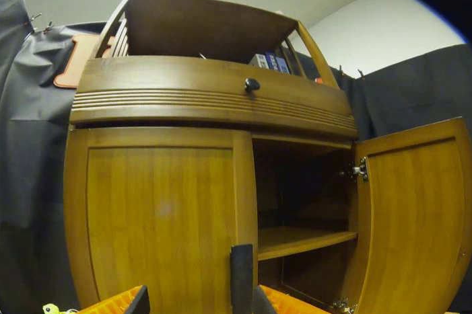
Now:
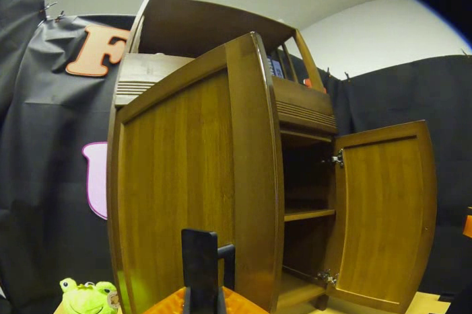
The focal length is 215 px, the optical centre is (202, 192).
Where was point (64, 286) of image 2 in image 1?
[47, 311]
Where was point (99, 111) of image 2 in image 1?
hidden
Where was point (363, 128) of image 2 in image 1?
[387, 131]
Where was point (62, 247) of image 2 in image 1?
[54, 269]
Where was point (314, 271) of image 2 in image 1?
[330, 300]
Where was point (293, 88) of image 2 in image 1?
[304, 87]
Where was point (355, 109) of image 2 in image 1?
[373, 110]
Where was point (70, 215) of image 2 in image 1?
[62, 236]
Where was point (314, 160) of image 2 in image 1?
[332, 172]
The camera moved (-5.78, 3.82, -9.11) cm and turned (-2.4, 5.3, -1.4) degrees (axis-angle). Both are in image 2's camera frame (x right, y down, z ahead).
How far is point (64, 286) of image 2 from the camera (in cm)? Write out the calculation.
Same point in image 1: (47, 311)
Lens distortion: too large to triangulate
Depth by eye ≈ 38.8 cm
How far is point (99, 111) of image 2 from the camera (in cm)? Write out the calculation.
Same point in image 1: hidden, so can't triangulate
Depth by eye ≈ 67.4 cm
